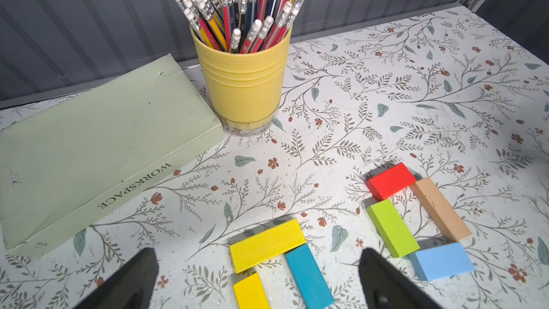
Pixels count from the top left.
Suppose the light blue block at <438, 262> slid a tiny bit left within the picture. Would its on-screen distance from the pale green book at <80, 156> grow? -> no
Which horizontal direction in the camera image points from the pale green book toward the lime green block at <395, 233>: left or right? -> right
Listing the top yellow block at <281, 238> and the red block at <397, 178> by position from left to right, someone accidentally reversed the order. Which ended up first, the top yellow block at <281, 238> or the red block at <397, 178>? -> the red block
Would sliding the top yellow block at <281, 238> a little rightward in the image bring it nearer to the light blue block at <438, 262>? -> yes
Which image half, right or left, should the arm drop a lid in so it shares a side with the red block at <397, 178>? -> right
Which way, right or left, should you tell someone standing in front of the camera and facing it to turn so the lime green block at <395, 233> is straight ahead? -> left
